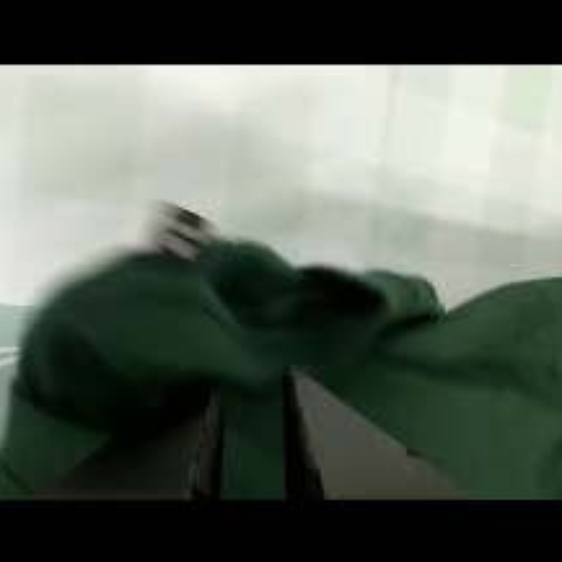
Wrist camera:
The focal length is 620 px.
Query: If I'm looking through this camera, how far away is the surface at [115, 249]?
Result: 8.9 inches
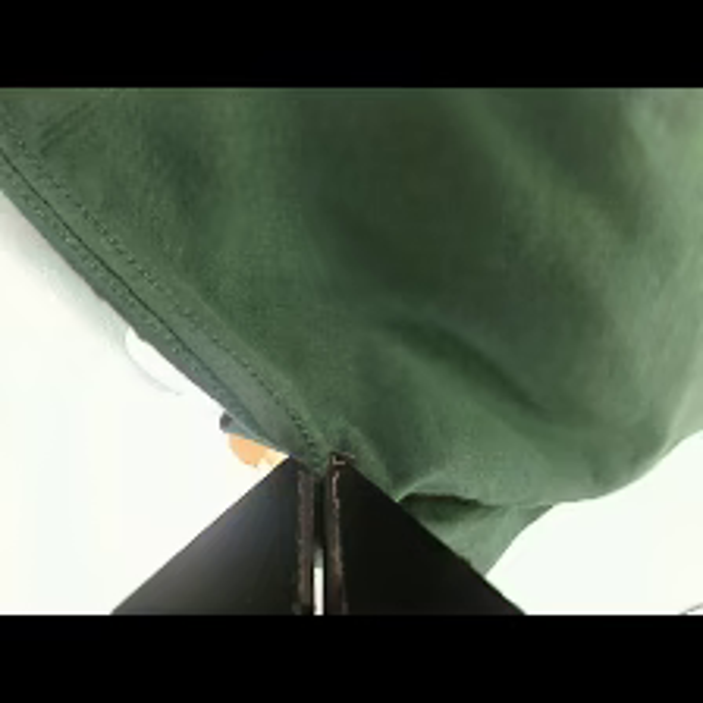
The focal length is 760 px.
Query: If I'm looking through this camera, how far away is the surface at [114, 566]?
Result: 8.9 inches
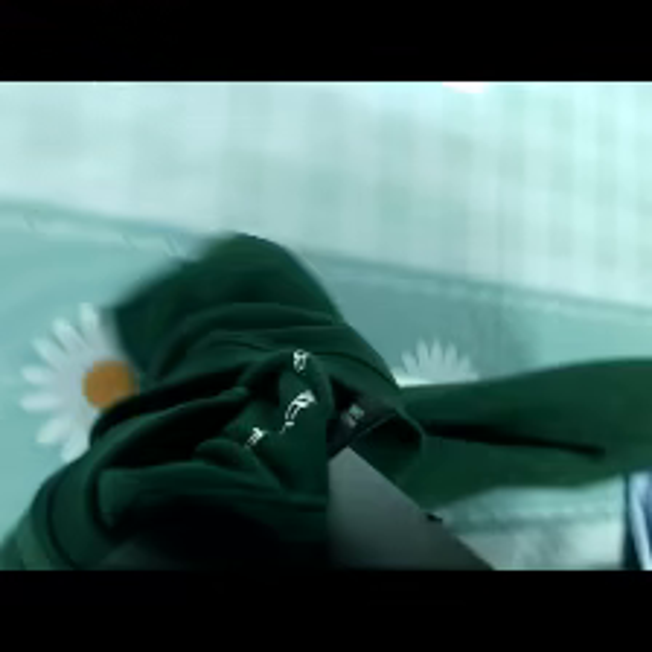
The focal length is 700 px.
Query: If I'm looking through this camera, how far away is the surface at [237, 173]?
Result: 22.8 inches
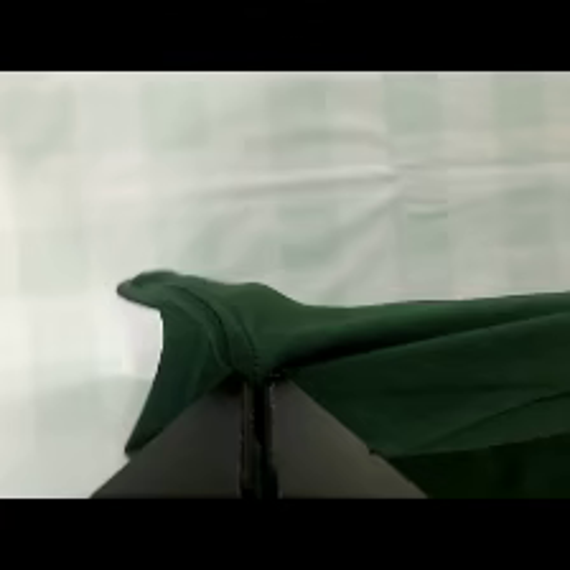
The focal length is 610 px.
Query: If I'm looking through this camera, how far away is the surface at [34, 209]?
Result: 13.8 inches
